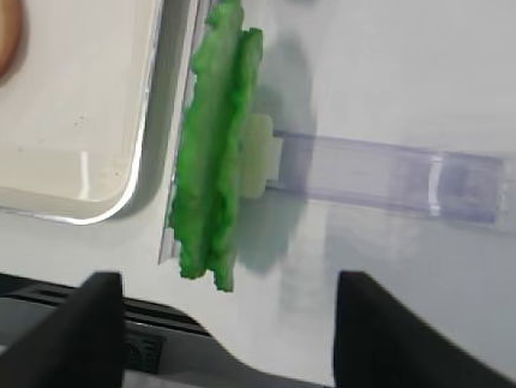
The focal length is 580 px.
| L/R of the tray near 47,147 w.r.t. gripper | left |
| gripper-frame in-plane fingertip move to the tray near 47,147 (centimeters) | left 10.2, then down 3.2 |
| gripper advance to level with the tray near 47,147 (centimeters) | 21.5 |
